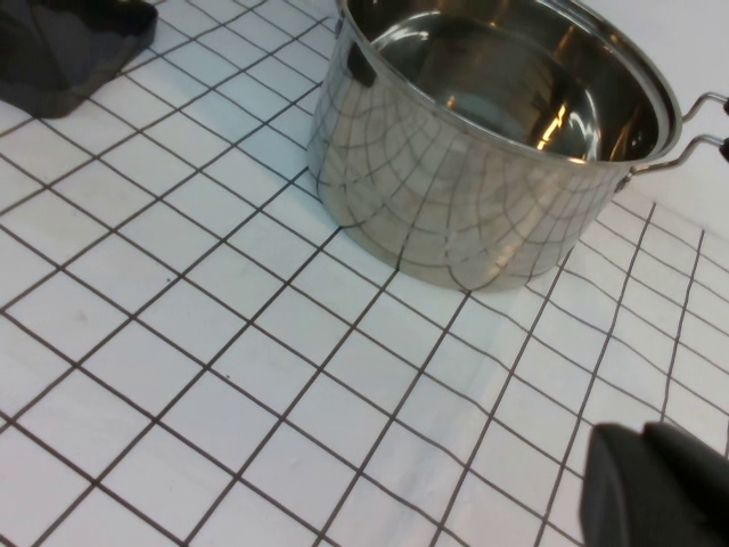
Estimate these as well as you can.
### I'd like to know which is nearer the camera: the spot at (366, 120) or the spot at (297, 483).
The spot at (297, 483).

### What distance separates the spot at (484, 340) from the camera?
44.8 cm.

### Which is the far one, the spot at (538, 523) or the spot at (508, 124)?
The spot at (508, 124).

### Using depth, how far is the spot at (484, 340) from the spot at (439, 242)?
7.1 cm.

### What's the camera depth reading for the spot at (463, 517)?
36.3 cm.

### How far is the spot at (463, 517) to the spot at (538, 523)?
4.4 cm.

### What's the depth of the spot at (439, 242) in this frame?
43.5 cm.

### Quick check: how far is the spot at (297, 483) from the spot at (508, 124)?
34.5 cm.

